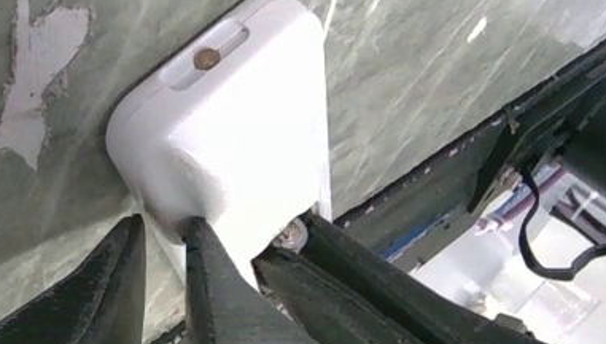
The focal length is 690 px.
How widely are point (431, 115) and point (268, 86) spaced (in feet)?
0.49

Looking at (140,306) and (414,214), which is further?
(414,214)

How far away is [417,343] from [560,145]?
0.30 m

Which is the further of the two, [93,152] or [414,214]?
[414,214]

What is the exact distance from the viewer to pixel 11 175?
0.385ft

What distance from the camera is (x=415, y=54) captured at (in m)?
0.22

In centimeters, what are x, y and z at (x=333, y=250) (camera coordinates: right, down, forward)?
(0.7, 1.9, 17.3)

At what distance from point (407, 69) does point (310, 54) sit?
8.8 centimetres

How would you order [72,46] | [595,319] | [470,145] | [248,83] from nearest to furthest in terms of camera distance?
[72,46]
[248,83]
[470,145]
[595,319]

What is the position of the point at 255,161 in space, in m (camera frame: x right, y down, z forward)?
(-0.010, -0.002, 0.143)

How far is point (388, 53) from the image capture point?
20.5 cm

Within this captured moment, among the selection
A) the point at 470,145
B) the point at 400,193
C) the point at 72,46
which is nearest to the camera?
the point at 72,46

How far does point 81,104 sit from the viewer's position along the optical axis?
0.12m

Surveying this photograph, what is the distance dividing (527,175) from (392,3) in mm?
284

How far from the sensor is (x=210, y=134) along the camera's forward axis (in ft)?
0.42

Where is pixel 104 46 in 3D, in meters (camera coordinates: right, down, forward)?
(-0.034, -0.022, 0.114)

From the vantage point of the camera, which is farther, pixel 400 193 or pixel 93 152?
pixel 400 193

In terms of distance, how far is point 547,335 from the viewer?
84.0 centimetres

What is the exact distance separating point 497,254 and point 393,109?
0.51m

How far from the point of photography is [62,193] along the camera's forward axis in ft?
0.43

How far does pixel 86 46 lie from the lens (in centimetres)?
11.1

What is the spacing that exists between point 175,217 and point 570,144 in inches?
13.88

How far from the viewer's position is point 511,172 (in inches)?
16.47
